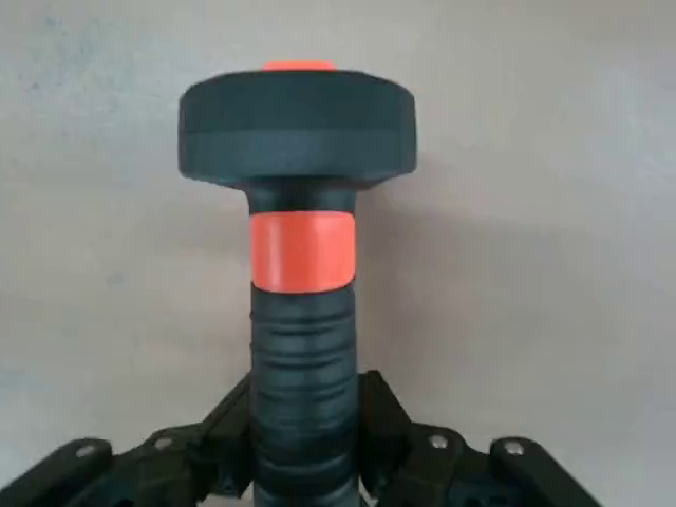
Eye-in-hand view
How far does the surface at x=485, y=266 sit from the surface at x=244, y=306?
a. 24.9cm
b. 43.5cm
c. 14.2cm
c

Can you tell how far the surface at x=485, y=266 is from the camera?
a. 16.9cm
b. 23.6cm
b

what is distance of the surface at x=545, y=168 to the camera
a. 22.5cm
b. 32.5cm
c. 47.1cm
a

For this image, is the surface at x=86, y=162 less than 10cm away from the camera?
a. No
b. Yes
a

